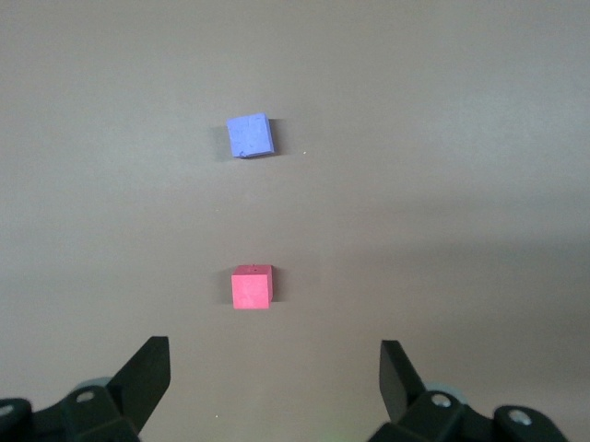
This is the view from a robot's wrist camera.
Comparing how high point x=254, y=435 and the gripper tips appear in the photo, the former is lower.
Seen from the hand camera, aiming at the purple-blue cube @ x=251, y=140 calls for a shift up.
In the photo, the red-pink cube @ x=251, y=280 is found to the left of the gripper.
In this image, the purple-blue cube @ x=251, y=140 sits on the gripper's left.
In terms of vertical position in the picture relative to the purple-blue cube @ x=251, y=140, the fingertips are further down.
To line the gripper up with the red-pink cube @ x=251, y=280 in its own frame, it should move 7 centimeters to the left and 7 centimeters down.
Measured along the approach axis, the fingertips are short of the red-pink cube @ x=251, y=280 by 42 centimeters.
